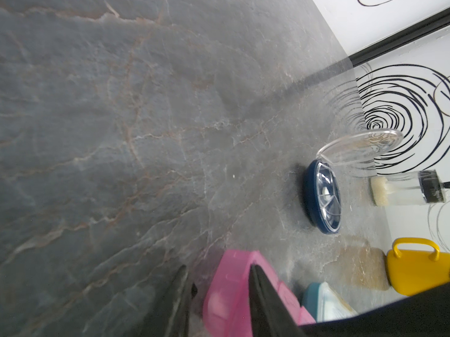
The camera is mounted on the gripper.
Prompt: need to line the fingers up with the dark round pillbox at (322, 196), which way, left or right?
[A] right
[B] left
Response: A

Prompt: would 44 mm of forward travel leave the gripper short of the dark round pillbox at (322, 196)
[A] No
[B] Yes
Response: B

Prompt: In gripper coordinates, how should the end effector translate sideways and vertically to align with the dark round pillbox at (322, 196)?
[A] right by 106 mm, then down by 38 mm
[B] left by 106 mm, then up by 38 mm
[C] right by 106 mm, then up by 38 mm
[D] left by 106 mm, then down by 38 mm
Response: A

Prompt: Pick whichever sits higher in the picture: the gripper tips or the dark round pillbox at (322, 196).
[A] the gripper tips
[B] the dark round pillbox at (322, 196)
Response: B

